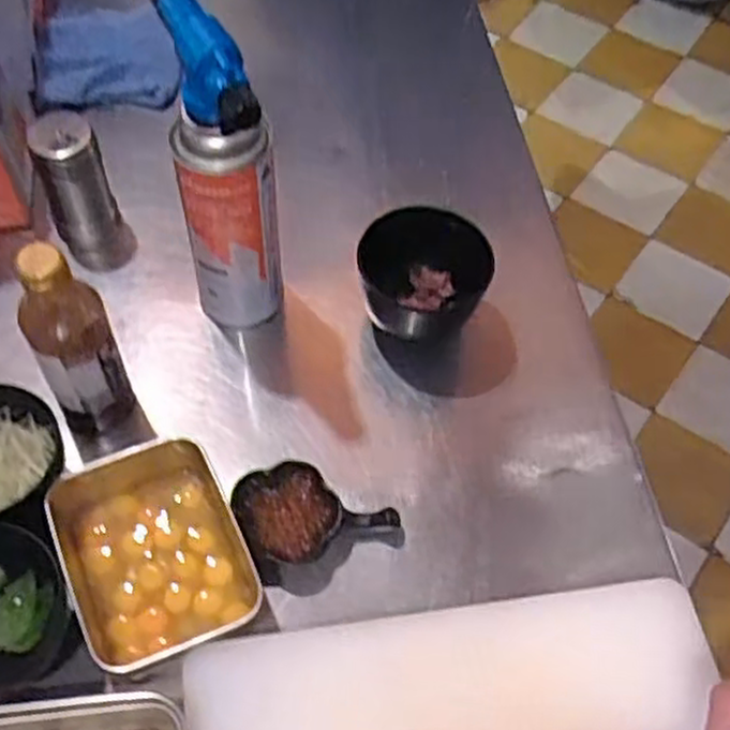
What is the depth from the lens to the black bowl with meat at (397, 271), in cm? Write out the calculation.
Edge pixels: (357, 270), (495, 270)
True span across the line of sight ~ 10.6 cm
Span in pixels = 495 - 357 = 138 px
Focal length ~ 840 px
Depth = focal length * true span / span in pixels = 840 * 10.6 / 138 = 64.5 cm
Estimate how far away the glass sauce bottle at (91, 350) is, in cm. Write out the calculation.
Edge pixels: (28, 243), (126, 447)
True span across the line of sight ~ 14.6 cm
Span in pixels = sqrt((126 - 28)**2 + (447 - 243)**2) = 226 px
Depth = focal length * true span / span in pixels = 840 * 14.6 / 226 = 54.3 cm
